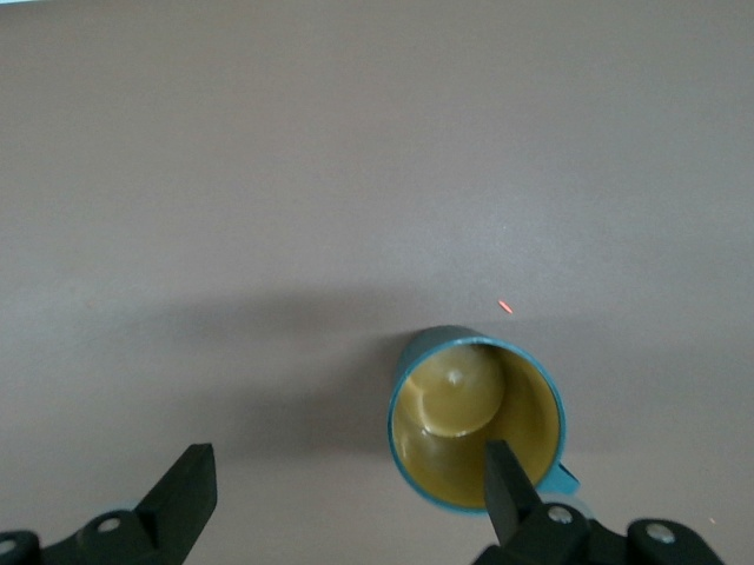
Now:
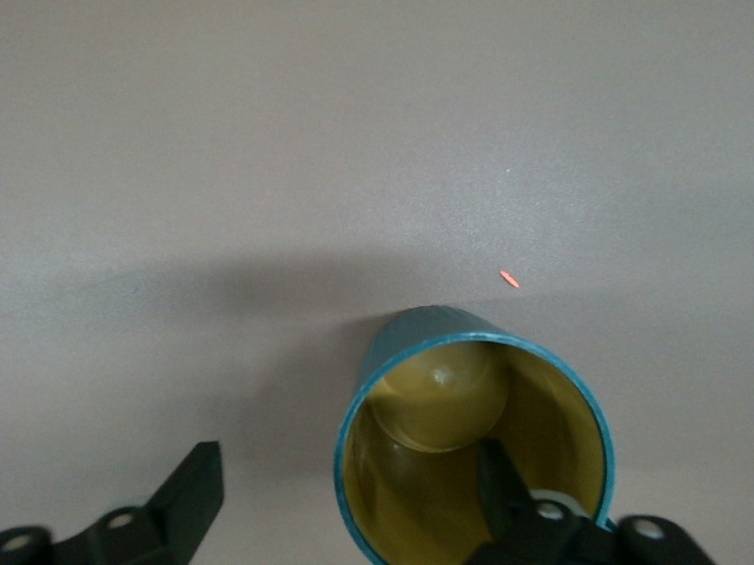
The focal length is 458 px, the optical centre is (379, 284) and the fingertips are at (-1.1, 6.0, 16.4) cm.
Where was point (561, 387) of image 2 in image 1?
[539, 385]
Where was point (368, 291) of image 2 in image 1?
[398, 314]
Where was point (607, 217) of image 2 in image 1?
[578, 262]
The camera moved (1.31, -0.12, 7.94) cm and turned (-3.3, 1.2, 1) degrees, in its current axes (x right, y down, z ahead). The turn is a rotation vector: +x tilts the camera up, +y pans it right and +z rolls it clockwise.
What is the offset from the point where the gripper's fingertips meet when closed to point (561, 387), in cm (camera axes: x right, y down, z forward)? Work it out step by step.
Match in image 1: (539, 385)
Lens distortion: small
Without the rotation = (539, 385) rotated by (3.3, -1.2, -1) degrees = (528, 354)
Disparity in x = 528 - 561 = -33 px
Pixels from centre = 528 - 379 = 149 px
Depth = (focal length * move right - pixels from centre * move ahead) / disparity = (458 * 1.31 - 149 * 7.94) / (-33) = (599.98 - 1183.06) / (-33) = -583.08 / (-33) = 17.7 cm
Right of the camera = (x - centre x) * depth / focal length = (561 - 379) * 17.7 / 458 = 7.0 cm
Down from the camera = (y - centre y) * depth / focal length = (387 - 284) * 17.7 / 458 = 4.0 cm
From the fingertips = (right, down, depth) - fingertips = (7.0, 4.0, 17.7) - (-1.1, 6.0, 16.4) = (8.1, -2.0, 1.3) cm
Would closing now pinch that exact spot? no
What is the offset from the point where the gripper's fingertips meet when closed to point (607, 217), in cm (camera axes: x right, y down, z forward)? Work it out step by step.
Match in image 1: (578, 262)
Lens distortion: small
Without the rotation = (578, 262) rotated by (3.3, -1.2, -1) degrees = (567, 232)
Disparity in x = 567 - 607 = -40 px
Pixels from centre = 567 - 379 = 188 px
Depth = (focal length * move right - pixels from centre * move ahead) / disparity = (458 * 1.31 - 188 * 7.94) / (-40) = (599.98 - 1492.72) / (-40) = -892.74 / (-40) = 22.3 cm
Right of the camera = (x - centre x) * depth / focal length = (607 - 379) * 22.3 / 458 = 11.1 cm
Down from the camera = (y - centre y) * depth / focal length = (217 - 284) * 22.3 / 458 = -3.3 cm
From the fingertips = (right, down, depth) - fingertips = (11.1, -3.3, 22.3) - (-1.1, 6.0, 16.4) = (12.2, -9.3, 5.9) cm
Would closing now pinch that exact spot? no
